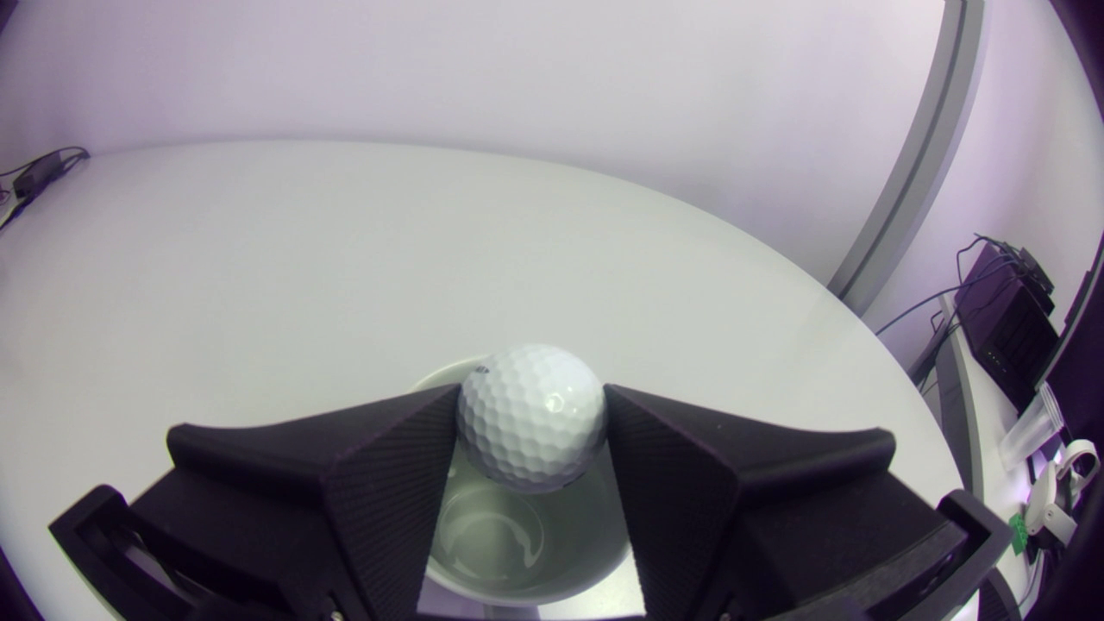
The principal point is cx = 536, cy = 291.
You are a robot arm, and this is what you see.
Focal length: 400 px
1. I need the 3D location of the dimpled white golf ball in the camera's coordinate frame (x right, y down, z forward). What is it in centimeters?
(-0.2, 3.6, 11.6)
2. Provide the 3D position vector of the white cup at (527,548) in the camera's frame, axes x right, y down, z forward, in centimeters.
(-0.4, 12.3, 15.9)
